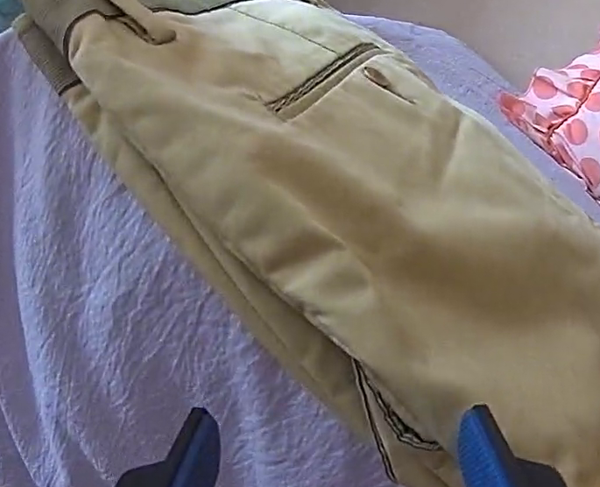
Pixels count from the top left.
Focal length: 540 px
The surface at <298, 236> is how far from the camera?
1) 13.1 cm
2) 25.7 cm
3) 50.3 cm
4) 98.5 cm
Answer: 1) 13.1 cm
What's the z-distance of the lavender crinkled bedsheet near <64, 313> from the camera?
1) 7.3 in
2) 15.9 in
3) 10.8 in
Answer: 1) 7.3 in
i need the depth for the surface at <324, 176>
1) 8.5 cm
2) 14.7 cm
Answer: 2) 14.7 cm
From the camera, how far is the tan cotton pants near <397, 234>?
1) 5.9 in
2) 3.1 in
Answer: 1) 5.9 in
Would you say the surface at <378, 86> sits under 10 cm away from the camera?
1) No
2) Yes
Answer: 1) No
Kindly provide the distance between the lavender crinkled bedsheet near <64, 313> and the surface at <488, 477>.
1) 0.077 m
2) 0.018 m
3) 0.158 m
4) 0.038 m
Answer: 3) 0.158 m
